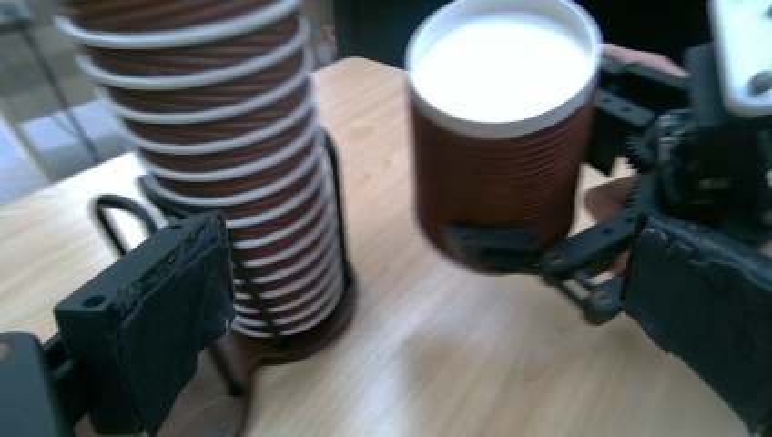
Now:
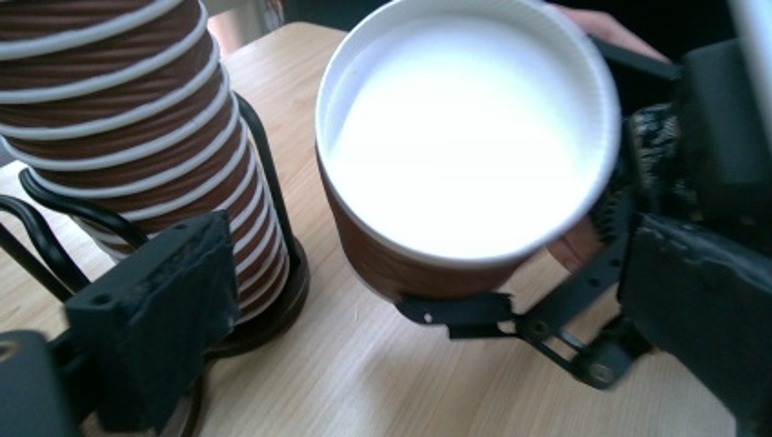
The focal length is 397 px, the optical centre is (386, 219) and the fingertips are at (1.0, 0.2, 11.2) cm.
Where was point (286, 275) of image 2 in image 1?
[339, 293]
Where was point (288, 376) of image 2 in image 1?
[334, 388]
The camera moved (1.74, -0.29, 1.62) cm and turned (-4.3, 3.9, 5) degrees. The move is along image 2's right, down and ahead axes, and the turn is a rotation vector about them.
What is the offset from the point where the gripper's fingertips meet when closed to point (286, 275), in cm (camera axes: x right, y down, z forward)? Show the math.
Match in image 1: (339, 293)
Lens distortion: small
Corrected for the turn = (339, 293) rotated by (4.3, -3.9, -5) degrees = (317, 268)
Disparity in x = 317 - 286 = 31 px
Pixels from centre = 317 - 386 = -69 px
Depth = (focal length · move right - pixels from centre · move ahead) / disparity = (397 · 1.74 - (-69) · 1.62) / 31 = (690.78 - (-111.78)) / 31 = 802.56 / 31 = 25.9 cm
Right of the camera = (x - centre x) · depth / focal length = (286 - 386) · 25.9 / 397 = -6.5 cm
Down from the camera = (y - centre y) · depth / focal length = (275 - 219) · 25.9 / 397 = 3.7 cm
Offset = (right, down, depth) - fingertips = (-6.5, 3.7, 25.9) - (1.0, 0.2, 11.2) = (-7.5, 3.5, 14.7) cm
Would the fingertips close on that exact spot? no
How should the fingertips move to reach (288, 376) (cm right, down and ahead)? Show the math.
Match in image 1: (334, 388)
Lens distortion: small
Corrected for the turn = (334, 388) rotated by (4.3, -3.9, -5) degrees = (322, 360)
Disparity in x = 322 - 288 = 34 px
Pixels from centre = 322 - 386 = -64 px
Depth = (focal length · move right - pixels from centre · move ahead) / disparity = (397 · 1.74 - (-64) · 1.62) / 34 = (690.78 - (-103.68)) / 34 = 794.46 / 34 = 23.4 cm
Right of the camera = (x - centre x) · depth / focal length = (288 - 386) · 23.4 / 397 = -5.8 cm
Down from the camera = (y - centre y) · depth / focal length = (376 - 219) · 23.4 / 397 = 9.3 cm
Offset = (right, down, depth) - fingertips = (-5.8, 9.3, 23.4) - (1.0, 0.2, 11.2) = (-6.8, 9.1, 12.2) cm
Would the fingertips close on that exact spot? no
